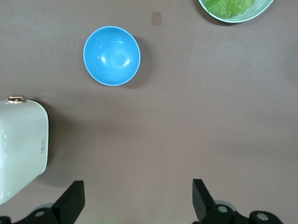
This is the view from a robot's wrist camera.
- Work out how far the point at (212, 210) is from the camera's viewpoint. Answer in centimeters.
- 10.3 cm
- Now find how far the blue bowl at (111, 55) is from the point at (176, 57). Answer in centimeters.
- 16.8 cm
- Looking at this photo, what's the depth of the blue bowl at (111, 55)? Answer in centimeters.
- 47.3 cm
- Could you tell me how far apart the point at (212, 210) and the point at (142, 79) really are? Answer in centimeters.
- 41.8 cm
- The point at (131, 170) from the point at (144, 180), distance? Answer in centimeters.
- 5.1 cm
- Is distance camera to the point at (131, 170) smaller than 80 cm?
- Yep
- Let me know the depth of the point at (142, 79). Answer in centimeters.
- 49.2 cm
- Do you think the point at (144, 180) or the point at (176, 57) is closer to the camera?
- The point at (176, 57)
